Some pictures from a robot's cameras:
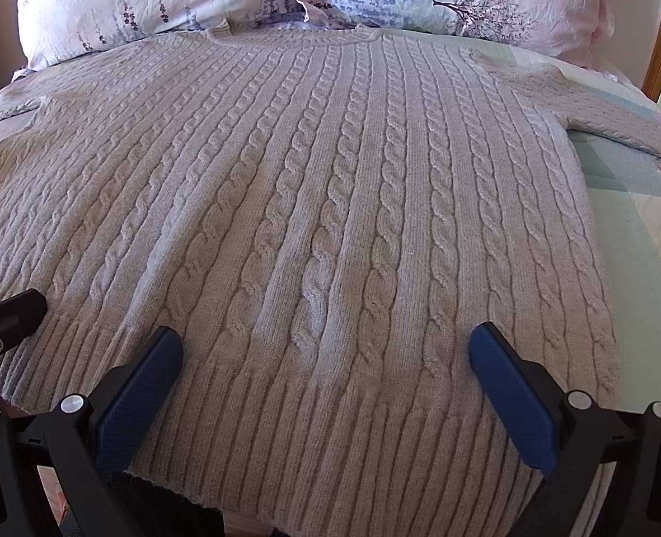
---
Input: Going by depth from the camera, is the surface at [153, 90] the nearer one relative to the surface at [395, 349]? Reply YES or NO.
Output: NO
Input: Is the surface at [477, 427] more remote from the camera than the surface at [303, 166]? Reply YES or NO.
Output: NO
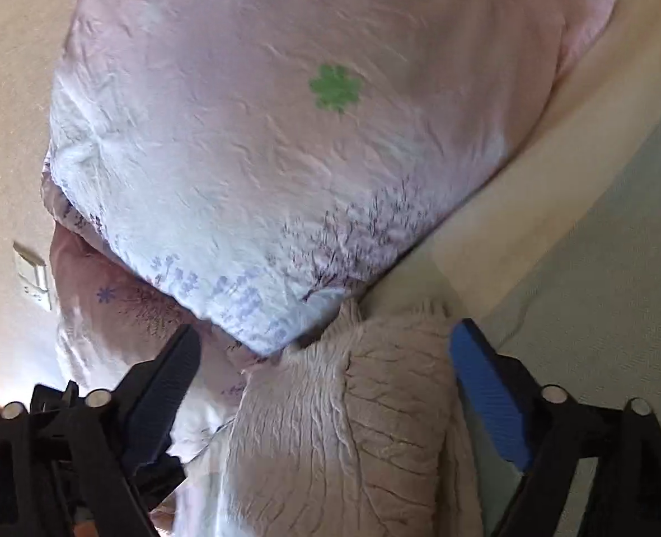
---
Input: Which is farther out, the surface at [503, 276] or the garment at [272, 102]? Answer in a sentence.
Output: The garment at [272, 102] sits farther back.
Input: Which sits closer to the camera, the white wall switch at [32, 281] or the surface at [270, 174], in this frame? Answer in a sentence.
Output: The nearer one is the surface at [270, 174].
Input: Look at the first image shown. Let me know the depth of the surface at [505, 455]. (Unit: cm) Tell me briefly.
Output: 7.8 centimeters.
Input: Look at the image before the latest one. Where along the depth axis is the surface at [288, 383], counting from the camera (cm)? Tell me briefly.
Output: Around 9.3 centimeters.
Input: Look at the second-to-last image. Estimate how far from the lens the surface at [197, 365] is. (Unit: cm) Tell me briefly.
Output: 9.5 centimeters, roughly.
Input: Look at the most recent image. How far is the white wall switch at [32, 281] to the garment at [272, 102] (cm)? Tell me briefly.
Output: 68.8 centimeters or so.
